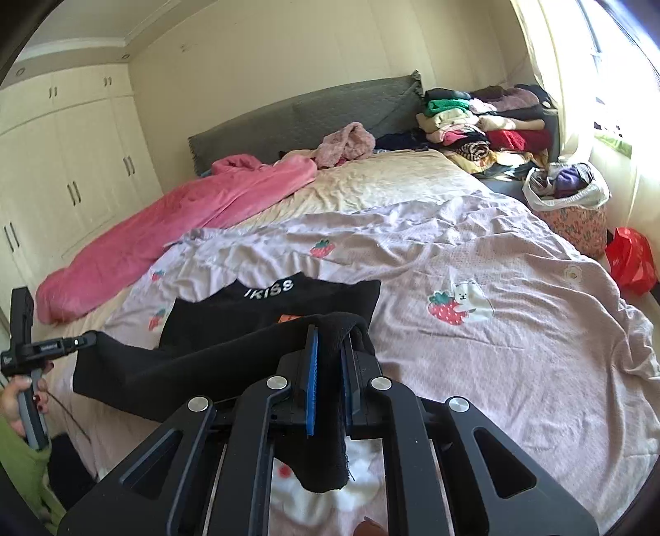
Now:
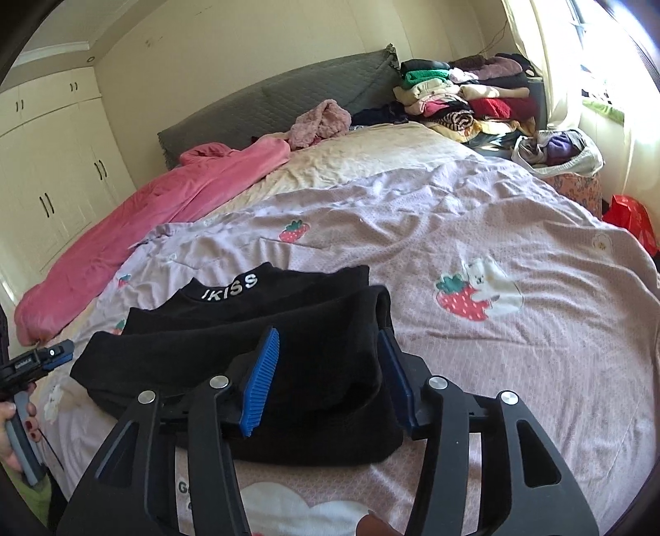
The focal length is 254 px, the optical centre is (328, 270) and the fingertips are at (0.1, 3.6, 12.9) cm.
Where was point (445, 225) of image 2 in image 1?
[442, 254]
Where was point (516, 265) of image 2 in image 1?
[494, 287]
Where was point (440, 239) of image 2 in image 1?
[437, 264]
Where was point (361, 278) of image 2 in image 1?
[374, 289]
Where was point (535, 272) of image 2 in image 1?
[507, 294]
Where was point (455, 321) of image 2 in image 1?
[438, 324]
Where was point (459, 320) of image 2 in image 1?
[442, 323]
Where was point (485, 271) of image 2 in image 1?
[468, 290]
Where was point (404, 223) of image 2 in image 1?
[411, 250]
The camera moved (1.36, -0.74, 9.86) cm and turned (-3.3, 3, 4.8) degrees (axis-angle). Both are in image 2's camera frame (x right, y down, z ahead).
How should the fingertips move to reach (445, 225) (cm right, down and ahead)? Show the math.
In image 1: (442, 254)
Lens distortion: small
Without the rotation = (442, 254) rotated by (3.3, -3, -4.8) degrees = (425, 231)
Parallax in x = 425 − 445 = -20 px
Pixels from centre = 425 − 328 = 97 px
Depth = (focal length × move right − pixels from centre × move ahead) / parallax = (254 × 1.36 − 97 × 9.86) / (-20) = (345.44 − 956.42) / (-20) = -610.98 / (-20) = 30.5 cm
Right of the camera ≈ 15.4 cm
Down from the camera ≈ -6.0 cm
Offset = (right, down, depth) − fingertips = (15.4, -6.0, 30.5) − (0.1, 3.6, 12.9) = (15.3, -9.6, 17.6) cm
Would closing now pinch that exact spot? no
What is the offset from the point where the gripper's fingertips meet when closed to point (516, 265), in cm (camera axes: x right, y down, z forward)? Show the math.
In image 1: (494, 287)
Lens distortion: too large to triangulate
Depth ≈ 23.0 cm
Right of the camera ≈ 21.4 cm
Down from the camera ≈ -0.6 cm
Offset = (right, down, depth) − fingertips = (21.4, -0.6, 23.0) − (0.1, 3.6, 12.9) = (21.3, -4.2, 10.1) cm
Would closing now pinch that exact spot? no
